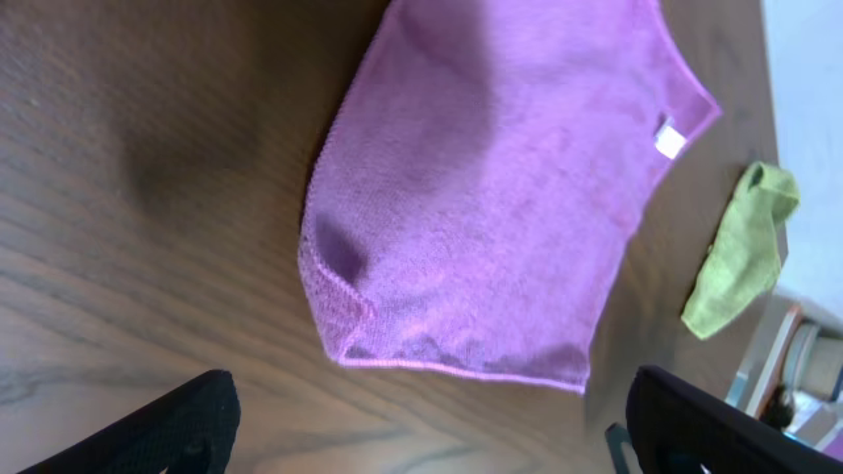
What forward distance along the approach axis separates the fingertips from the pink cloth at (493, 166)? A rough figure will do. around 0.17 m
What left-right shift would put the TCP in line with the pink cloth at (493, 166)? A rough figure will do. 0.04 m right
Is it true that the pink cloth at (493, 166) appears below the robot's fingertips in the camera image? no
